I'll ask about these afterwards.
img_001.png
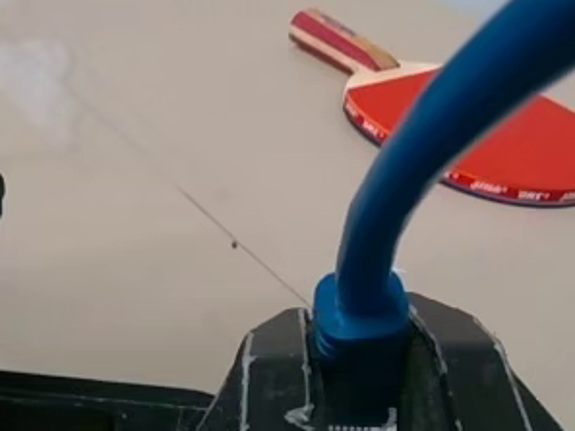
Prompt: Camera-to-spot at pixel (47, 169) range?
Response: It's about 33.5 centimetres away.

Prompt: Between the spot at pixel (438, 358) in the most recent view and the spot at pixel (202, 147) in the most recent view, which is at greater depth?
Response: I think the spot at pixel (202, 147) in the most recent view.

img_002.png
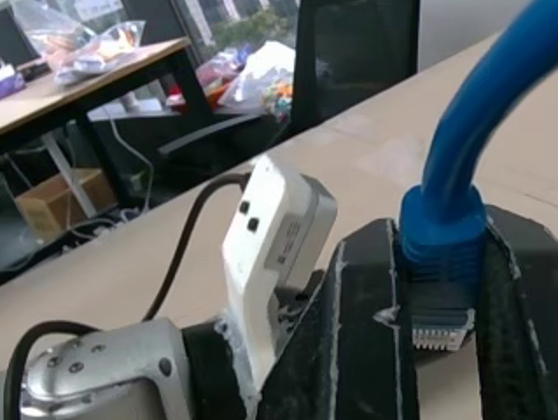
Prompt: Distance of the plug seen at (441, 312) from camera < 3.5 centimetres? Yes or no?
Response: No.

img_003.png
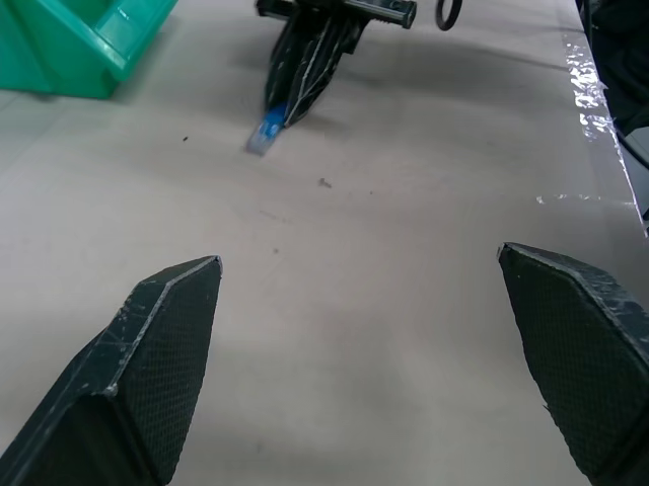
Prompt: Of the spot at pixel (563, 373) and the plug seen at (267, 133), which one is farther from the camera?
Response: It's the plug seen at (267, 133).

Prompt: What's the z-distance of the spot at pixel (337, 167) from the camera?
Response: Depth: 21.4 centimetres.

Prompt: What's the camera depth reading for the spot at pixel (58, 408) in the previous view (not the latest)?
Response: 25.0 centimetres.

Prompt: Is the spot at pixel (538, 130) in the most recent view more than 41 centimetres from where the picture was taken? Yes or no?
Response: No.

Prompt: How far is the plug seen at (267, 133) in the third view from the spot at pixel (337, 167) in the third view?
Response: roughly 4.6 centimetres

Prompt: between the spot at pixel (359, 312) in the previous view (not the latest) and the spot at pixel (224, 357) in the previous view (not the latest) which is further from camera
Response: My answer is the spot at pixel (224, 357) in the previous view (not the latest).

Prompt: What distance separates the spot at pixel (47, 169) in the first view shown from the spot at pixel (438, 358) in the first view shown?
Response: Best guess: 28.9 centimetres.

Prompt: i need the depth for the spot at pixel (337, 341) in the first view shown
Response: Somewhere near 8.0 centimetres.

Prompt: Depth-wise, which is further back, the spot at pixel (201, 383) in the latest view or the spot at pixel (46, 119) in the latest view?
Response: The spot at pixel (46, 119) in the latest view is further.

